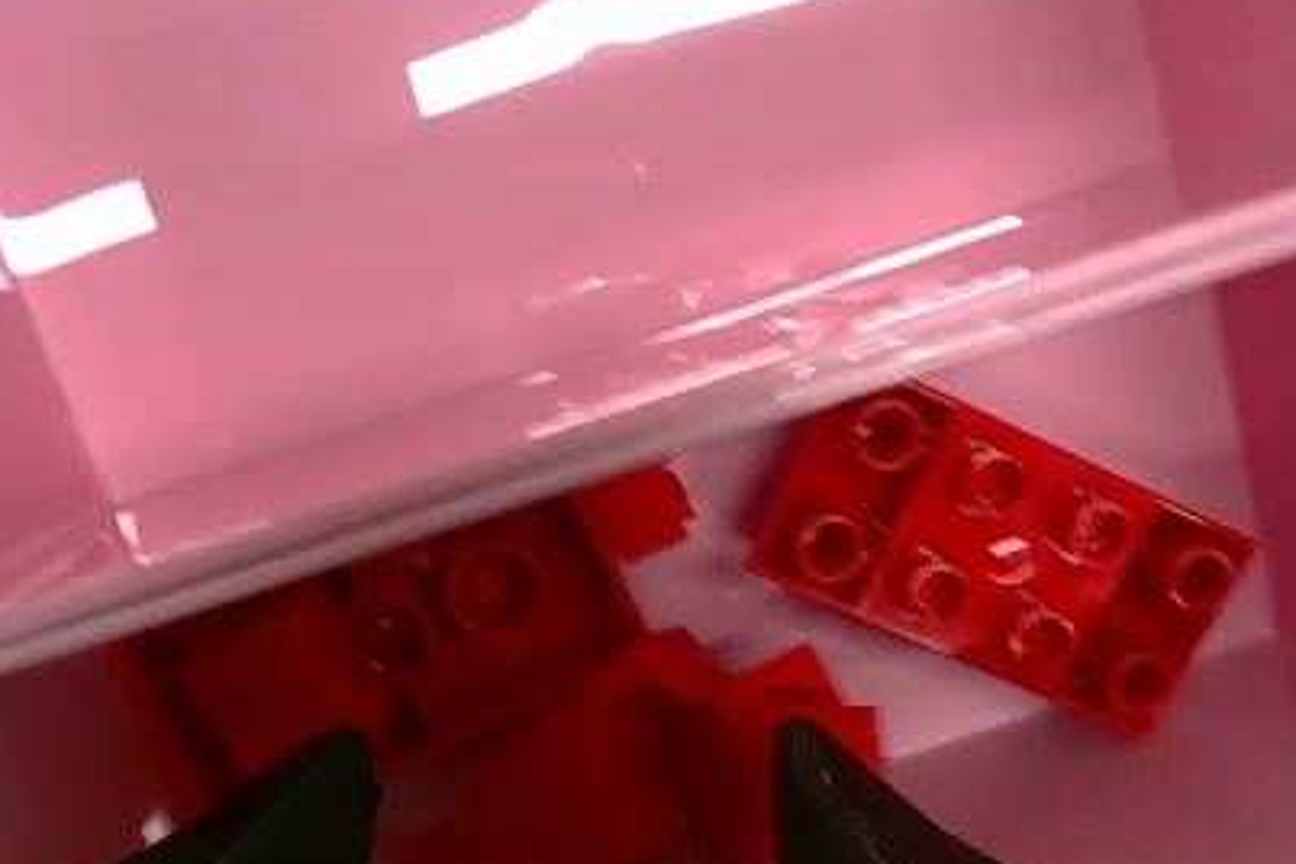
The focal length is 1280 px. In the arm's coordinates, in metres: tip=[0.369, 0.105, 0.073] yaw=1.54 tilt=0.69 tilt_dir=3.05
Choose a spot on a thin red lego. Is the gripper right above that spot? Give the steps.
Thin red lego: pixel (926, 520)
Going straight down, the gripper lands at: (570, 717)
Gap right in the picture ≈ 0.046 m
Gap up in the picture ≈ 0.023 m
Picture right, in the arm's axes = (cos(yaw), sin(yaw)) = (cos(1.54), sin(1.54)) = (0.031, 1.000)
Picture up, in the arm's axes = (-sin(yaw), cos(yaw)) = (-1.000, 0.031)
Move = gap right * picture right + gap up * picture up = 0.046 * (0.031, 1.000) + 0.023 * (-1.000, 0.031) = (-0.022, 0.047) m
New position = tip + move = (0.369, 0.105) + (-0.022, 0.047) = (0.347, 0.152) m
Distance to move = sqrt((-0.022)^2 + 0.047^2) = 0.052 m
Lined up (within 0.02 m)? 0.052 >= 0.02, so no
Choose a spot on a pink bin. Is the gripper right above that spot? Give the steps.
Pink bin: pixel (133, 214)
Going straight down, the gripper lands at: (570, 717)
Gap right in the picture ≈ -0.058 m
Gap up in the picture ≈ 0.065 m
Picture right, in the arm's axes = (cos(yaw), sin(yaw)) = (cos(1.54), sin(1.54)) = (0.031, 1.000)
Picture up, in the arm's axes = (-sin(yaw), cos(yaw)) = (-1.000, 0.031)
Move = gap right * picture right + gap up * picture up = -0.058 * (0.031, 1.000) + 0.065 * (-1.000, 0.031) = (-0.067, -0.056) m
New position = tip + move = (0.369, 0.105) + (-0.067, -0.056) = (0.302, 0.049) m
Distance to move = sqrt((-0.067)^2 + (-0.056)^2) = 0.087 m
Lined up (within 0.02 m)? 0.087 >= 0.02, so no
